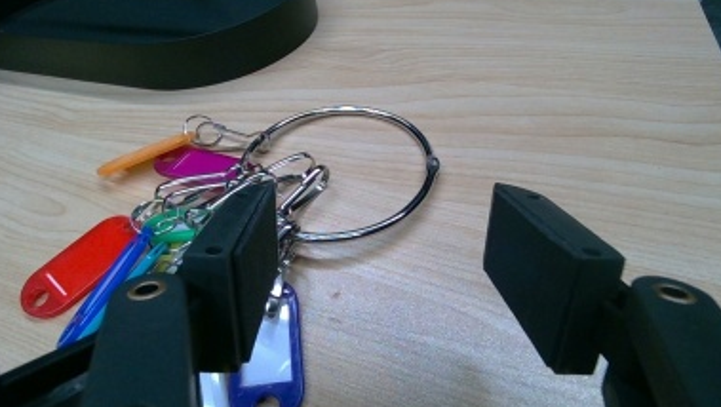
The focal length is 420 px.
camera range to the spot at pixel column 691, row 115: 19 cm
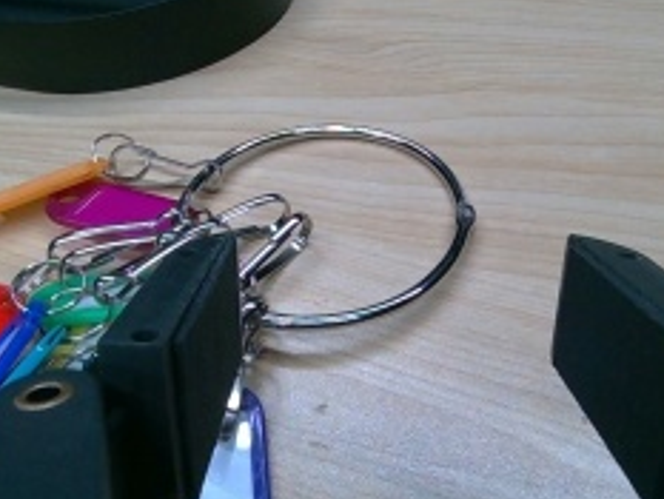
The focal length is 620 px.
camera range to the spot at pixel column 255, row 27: 26 cm
